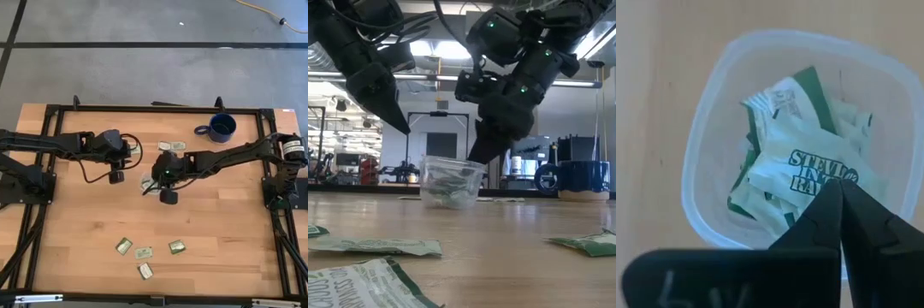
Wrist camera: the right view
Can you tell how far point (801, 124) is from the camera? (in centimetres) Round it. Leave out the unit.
11
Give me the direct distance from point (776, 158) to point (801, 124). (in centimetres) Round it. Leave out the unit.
2
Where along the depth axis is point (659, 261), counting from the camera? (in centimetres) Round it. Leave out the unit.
4
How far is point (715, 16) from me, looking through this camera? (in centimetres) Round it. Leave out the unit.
18
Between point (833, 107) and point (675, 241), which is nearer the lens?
point (833, 107)
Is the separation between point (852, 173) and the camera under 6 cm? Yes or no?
no
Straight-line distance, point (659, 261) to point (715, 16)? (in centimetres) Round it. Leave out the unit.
18
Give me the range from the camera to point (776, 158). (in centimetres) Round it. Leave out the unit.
11
